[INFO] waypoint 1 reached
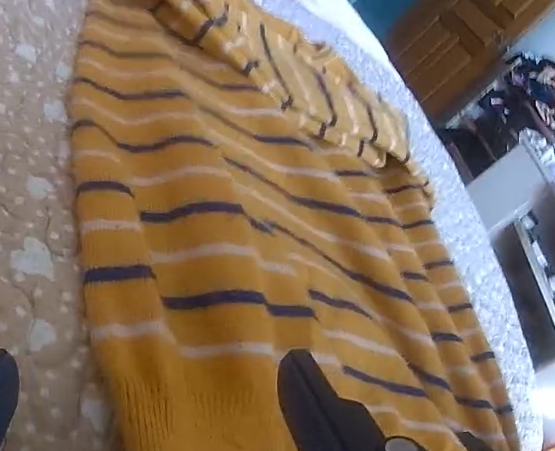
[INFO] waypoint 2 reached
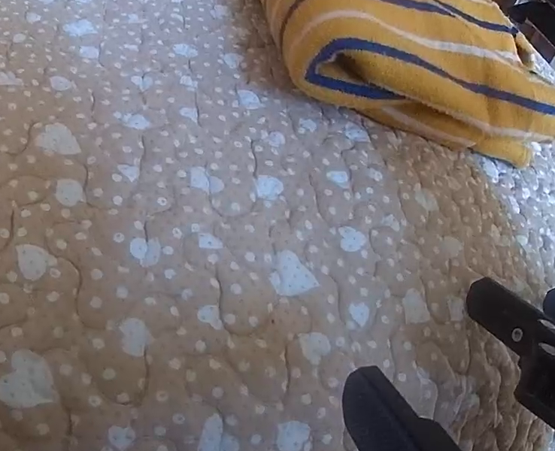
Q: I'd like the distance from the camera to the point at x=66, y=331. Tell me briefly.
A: 126 mm or so.
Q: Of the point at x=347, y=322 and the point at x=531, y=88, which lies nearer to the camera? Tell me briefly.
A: Going with the point at x=347, y=322.
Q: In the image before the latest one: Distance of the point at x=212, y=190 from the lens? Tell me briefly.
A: Close to 210 mm.
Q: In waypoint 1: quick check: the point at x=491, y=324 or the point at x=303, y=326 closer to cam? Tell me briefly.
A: The point at x=303, y=326 is closer.
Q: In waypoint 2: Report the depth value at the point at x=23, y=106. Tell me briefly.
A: Looks like 170 mm.
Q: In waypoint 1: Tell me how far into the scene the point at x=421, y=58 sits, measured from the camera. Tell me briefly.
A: Depth: 3021 mm.
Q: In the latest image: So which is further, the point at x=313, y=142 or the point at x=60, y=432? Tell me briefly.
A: The point at x=313, y=142.
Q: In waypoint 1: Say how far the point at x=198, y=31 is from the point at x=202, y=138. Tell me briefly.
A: Around 139 mm, point to point.
